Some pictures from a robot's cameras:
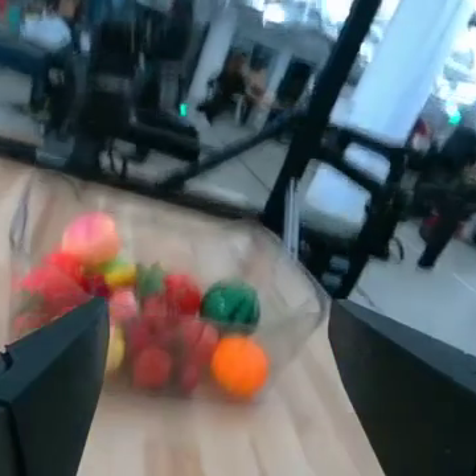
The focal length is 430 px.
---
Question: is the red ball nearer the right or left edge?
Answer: left

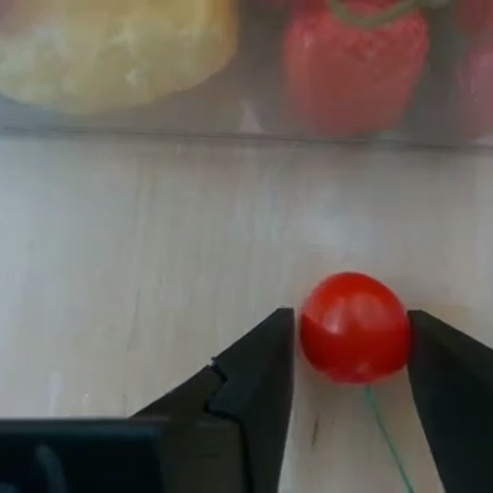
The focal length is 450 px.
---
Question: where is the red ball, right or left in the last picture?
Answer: right

